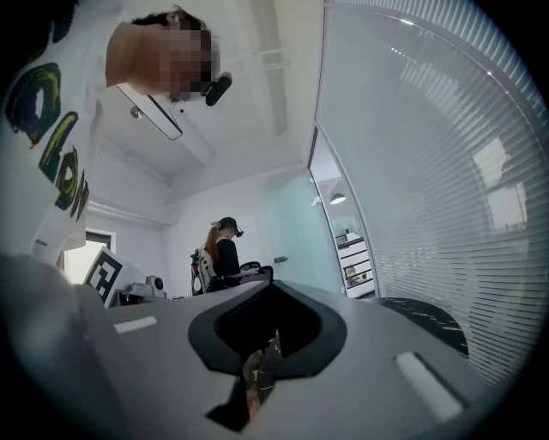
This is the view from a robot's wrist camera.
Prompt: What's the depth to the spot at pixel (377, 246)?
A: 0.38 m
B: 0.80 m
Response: B: 0.80 m

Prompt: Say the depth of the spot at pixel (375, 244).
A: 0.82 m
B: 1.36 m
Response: A: 0.82 m

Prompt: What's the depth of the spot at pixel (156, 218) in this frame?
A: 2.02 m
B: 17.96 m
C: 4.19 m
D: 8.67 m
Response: A: 2.02 m

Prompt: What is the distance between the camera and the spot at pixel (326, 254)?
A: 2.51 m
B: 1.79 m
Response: B: 1.79 m

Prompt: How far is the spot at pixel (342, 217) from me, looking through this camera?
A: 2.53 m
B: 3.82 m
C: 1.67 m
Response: A: 2.53 m

